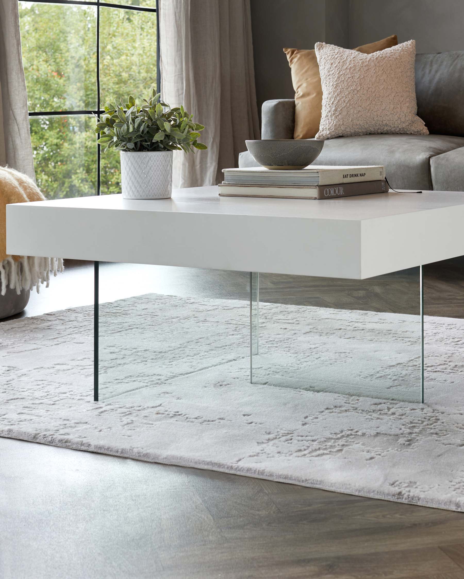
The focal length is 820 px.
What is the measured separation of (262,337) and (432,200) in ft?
1.76

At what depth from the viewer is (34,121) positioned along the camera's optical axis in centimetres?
465

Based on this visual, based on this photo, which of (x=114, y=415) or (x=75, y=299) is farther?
(x=75, y=299)

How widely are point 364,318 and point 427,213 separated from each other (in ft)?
1.35

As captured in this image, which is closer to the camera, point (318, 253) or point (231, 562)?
point (231, 562)

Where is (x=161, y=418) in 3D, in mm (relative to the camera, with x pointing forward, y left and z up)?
(1730, 148, -271)

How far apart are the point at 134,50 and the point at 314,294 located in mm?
3491

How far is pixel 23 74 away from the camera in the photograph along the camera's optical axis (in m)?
3.67

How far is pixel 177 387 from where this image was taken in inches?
75.9

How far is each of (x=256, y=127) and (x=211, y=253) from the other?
12.1 feet

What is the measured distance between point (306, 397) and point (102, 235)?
0.61m

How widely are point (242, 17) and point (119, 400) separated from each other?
12.0ft

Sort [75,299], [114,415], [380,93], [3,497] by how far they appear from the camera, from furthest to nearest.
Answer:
1. [380,93]
2. [75,299]
3. [114,415]
4. [3,497]

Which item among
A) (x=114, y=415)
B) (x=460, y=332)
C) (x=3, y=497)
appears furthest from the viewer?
(x=460, y=332)

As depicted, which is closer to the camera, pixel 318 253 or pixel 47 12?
pixel 318 253

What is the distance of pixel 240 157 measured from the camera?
12.8 ft

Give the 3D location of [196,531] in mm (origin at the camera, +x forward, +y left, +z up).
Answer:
(1229, 54, -362)

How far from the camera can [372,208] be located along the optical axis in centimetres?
152

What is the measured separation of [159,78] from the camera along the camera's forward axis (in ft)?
15.9

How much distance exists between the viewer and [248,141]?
190 centimetres

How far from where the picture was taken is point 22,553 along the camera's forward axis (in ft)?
3.80

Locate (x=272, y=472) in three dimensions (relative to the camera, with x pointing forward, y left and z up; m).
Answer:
(1.42, -0.07, -0.32)

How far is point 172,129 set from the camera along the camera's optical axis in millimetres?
1833
